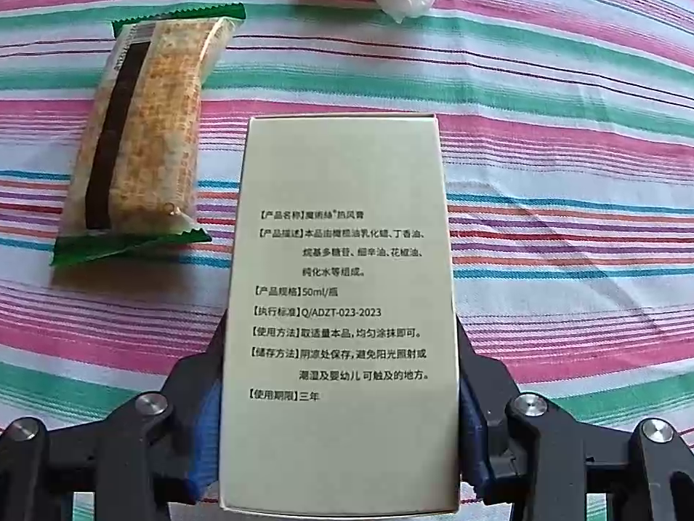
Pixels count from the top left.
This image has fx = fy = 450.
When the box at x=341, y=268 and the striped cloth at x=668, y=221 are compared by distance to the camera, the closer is the box.
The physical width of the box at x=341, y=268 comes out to 5.2cm.
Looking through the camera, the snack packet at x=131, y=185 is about 14.7cm away.
